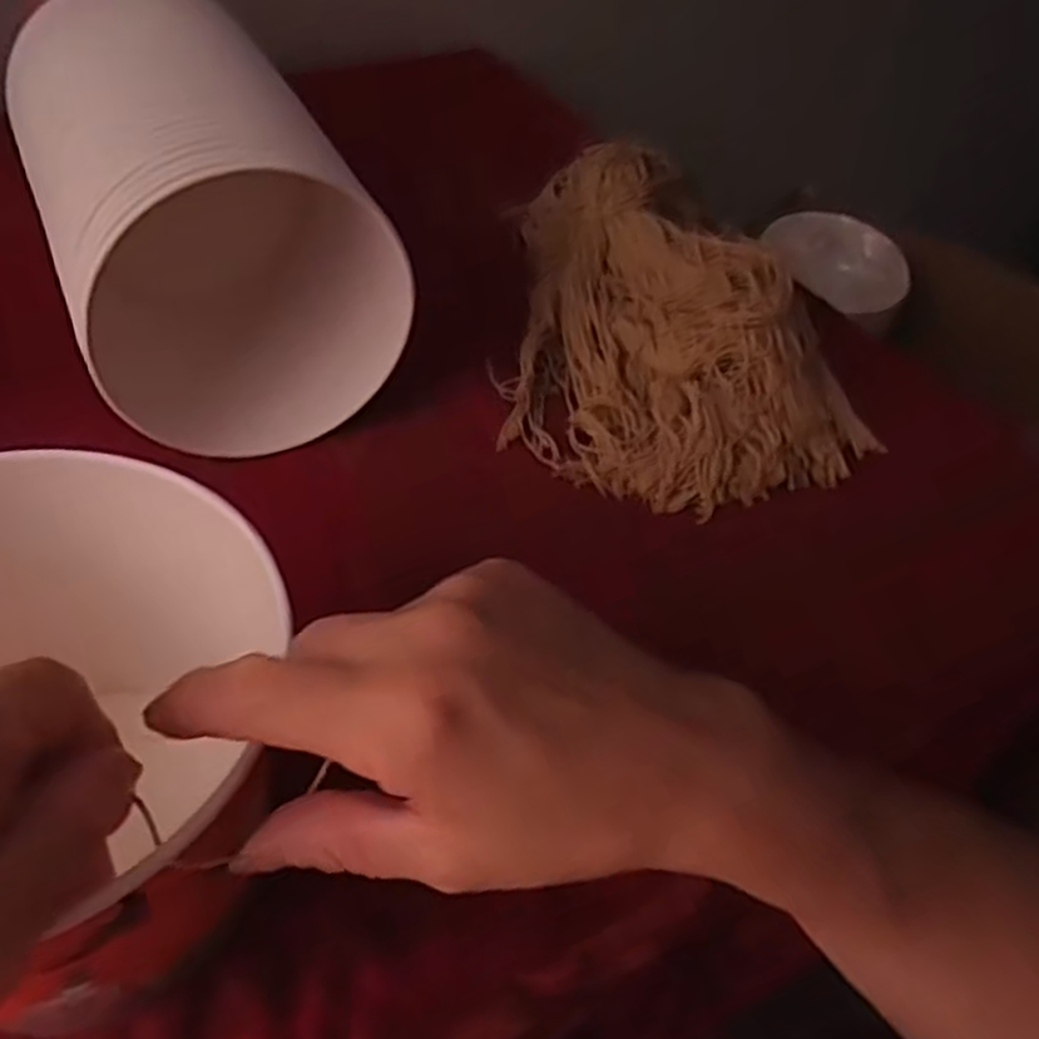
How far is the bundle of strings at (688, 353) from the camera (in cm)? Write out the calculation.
Endpoints: (497, 445), (883, 445)
Actual size: about 24.8 cm
Apparent size = 883 - 497 = 386 px
Focal length: about 900 px
Distance from the camera = focal length * actual size / apparent size = 900 * 24.8 / 386 = 57.8 cm
